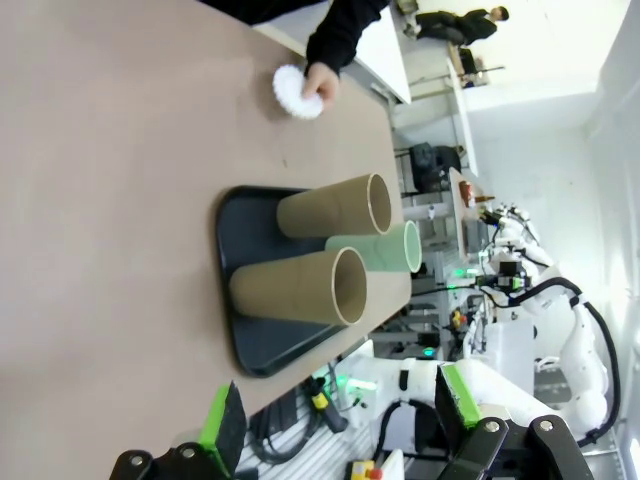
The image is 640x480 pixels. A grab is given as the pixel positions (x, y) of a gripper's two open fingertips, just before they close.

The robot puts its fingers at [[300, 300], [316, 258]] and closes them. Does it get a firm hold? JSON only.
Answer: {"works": false, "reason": "finger_hits_object"}

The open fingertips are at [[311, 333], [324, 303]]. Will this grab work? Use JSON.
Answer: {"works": true}

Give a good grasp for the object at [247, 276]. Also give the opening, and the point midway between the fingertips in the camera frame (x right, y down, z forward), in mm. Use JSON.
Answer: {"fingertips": [[320, 246], [323, 328]], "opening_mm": 90, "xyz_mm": [1, 46, 395]}

